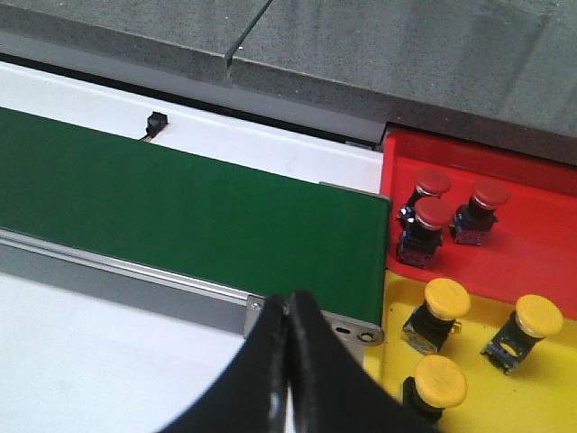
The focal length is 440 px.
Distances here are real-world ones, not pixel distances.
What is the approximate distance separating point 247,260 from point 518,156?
1.341 feet

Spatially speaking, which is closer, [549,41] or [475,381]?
[475,381]

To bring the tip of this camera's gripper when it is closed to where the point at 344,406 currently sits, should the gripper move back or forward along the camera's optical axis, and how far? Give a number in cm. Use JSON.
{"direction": "back", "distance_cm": 5.0}

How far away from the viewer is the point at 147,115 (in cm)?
62.2

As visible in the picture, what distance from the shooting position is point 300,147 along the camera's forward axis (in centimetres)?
61.4

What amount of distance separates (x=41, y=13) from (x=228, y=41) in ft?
0.818

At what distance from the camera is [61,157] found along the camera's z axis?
1.452ft

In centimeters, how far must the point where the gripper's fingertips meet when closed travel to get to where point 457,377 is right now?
25.6

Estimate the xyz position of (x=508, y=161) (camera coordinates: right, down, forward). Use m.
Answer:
(0.293, -0.059, 0.589)

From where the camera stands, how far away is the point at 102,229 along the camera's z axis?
15.26 inches

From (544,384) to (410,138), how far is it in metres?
0.326

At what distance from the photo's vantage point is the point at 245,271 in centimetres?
37.5

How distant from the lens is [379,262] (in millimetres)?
399

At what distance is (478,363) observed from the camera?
1.355 ft

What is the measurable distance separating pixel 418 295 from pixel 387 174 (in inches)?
6.47

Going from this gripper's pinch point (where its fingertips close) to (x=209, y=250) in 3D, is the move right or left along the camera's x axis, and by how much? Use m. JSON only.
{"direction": "left", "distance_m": 0.069}

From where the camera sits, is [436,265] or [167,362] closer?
[167,362]

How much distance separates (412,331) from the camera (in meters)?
0.407

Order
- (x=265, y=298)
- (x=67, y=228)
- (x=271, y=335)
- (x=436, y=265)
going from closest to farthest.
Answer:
(x=271, y=335) < (x=265, y=298) < (x=67, y=228) < (x=436, y=265)

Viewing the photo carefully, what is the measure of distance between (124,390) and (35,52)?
1.729ft

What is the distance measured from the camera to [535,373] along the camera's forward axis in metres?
0.413

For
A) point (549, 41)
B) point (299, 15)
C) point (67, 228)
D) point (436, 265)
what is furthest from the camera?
point (549, 41)

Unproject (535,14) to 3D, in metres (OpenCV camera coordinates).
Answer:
(0.462, -0.354, 0.829)

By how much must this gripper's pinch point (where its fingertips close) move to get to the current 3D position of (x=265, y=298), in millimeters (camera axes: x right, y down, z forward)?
(-19, 43, 244)

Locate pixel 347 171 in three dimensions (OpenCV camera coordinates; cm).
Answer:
(8.2, -4.5, 59.0)

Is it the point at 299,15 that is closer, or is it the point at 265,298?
the point at 265,298

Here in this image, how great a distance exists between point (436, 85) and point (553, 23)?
397 mm
